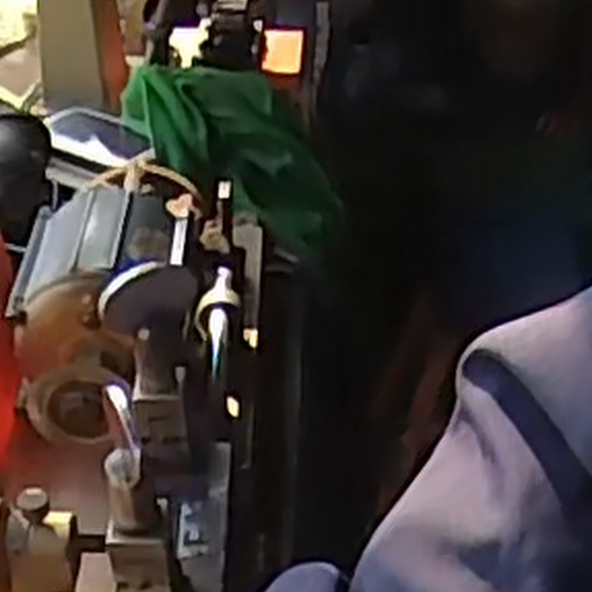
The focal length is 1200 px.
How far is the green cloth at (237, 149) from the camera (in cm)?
98.0
